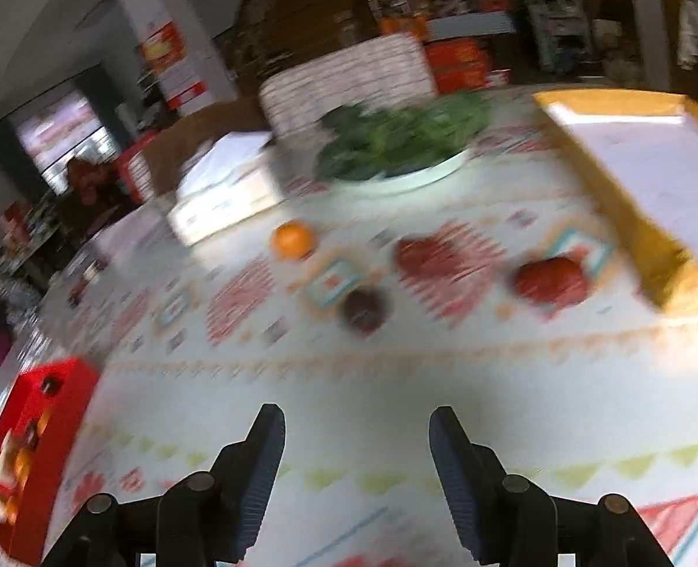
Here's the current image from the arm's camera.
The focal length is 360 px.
Estimate how far from the lens the spot at pixel [212, 49] is. Report lengths in m. Return JSON.
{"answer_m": 2.183}

Depth to the spot at pixel [265, 479], please. Report lengths in m. Return JSON.
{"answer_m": 0.081}

Check whether the distance from the camera to the spot at pixel [180, 265] exceeds 0.2 meters. Return JSON.
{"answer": true}

closer one? the spot at pixel [336, 21] / the spot at pixel [195, 156]
Return JSON.
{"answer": "spot at pixel [195, 156]"}

The spot at pixel [486, 253]: more than 0.5 meters from the lens or not? Return JSON.
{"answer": false}

Let me know the depth of the spot at pixel [180, 172]. Report lengths in m. Return JSON.
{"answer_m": 0.914}

Distance between the spot at pixel [195, 156] and the spot at pixel [212, 49] please
Report lengths in m. Return JSON.
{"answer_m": 2.053}

